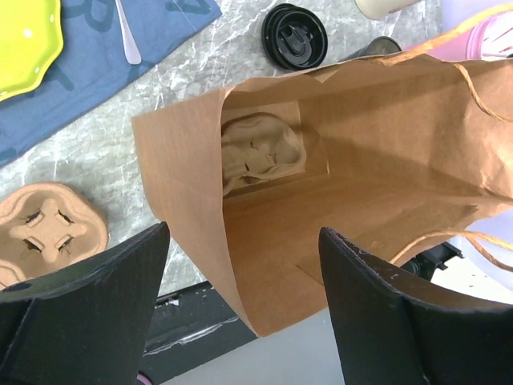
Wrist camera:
- Would moving the gripper left in the camera's view bring it closer to the lid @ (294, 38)?
- No
- To place a caption next to the lid inside the gap between the lid and the gripper, should it sit to the right or left of the lid?
- Left
